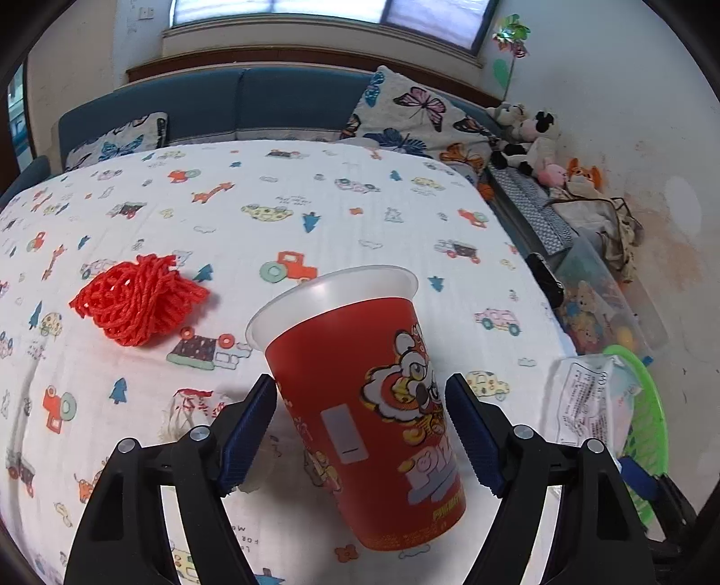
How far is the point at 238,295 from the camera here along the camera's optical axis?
0.188 metres

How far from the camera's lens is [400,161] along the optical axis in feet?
1.243

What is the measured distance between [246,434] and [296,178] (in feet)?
0.939

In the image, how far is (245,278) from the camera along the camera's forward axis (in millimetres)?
198

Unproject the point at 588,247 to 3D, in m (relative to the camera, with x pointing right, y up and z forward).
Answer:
(0.635, 0.163, 0.559)

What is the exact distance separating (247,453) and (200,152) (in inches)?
15.50

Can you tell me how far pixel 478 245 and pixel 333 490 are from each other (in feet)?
0.938

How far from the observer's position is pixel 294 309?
9.8 cm

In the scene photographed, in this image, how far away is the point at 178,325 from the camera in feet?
0.536

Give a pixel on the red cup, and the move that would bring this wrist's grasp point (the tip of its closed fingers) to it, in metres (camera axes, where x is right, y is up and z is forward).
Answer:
[360,405], offset (0.001, 0.002, -0.041)

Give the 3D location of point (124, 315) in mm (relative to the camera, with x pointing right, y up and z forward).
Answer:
(-133, -5, 115)

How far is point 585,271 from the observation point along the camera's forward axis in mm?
597

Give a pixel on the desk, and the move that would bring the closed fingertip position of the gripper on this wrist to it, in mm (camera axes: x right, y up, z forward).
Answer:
(314,202), offset (-46, 142, 139)

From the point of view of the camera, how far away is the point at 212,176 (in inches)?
10.56

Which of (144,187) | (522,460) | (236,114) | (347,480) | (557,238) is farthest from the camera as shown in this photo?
(236,114)

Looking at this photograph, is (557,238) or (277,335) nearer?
(277,335)

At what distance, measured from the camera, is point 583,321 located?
23.84 inches

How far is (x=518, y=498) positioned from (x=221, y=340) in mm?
177

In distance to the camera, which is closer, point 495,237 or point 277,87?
point 495,237
